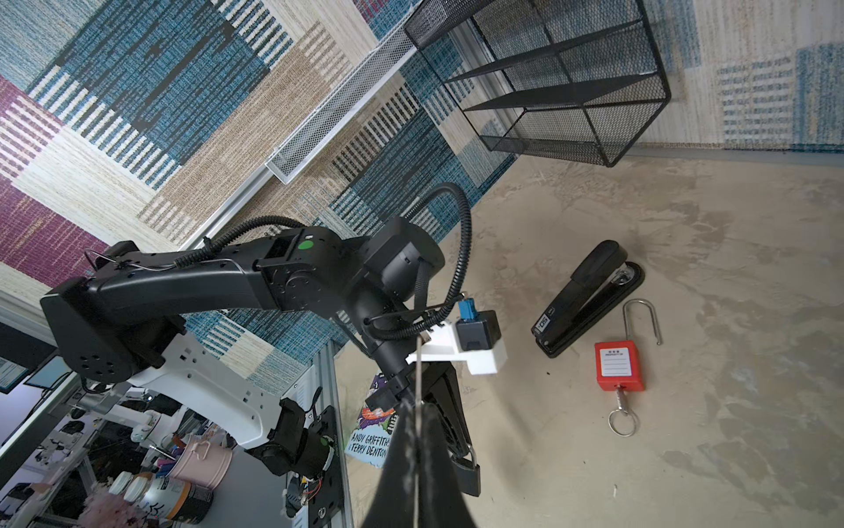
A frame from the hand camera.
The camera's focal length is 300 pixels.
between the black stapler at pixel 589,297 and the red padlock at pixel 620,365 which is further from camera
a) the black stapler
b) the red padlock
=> a) the black stapler
